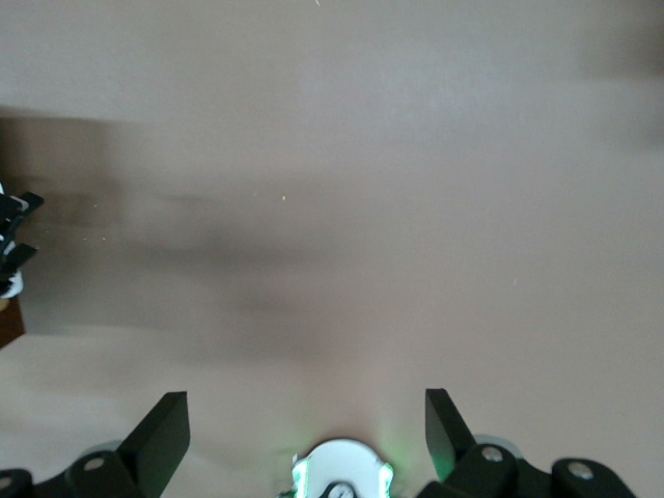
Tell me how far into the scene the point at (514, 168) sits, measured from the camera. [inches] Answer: 23.1 inches.
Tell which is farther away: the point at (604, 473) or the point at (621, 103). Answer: The point at (621, 103).
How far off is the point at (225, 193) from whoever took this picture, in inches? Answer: 24.8 inches.
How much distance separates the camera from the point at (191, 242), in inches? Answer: 25.9 inches.
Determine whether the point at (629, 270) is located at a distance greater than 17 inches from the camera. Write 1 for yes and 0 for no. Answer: 1
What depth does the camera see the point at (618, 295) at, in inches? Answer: 24.9 inches.
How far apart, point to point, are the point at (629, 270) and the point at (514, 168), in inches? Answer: 9.8 inches.
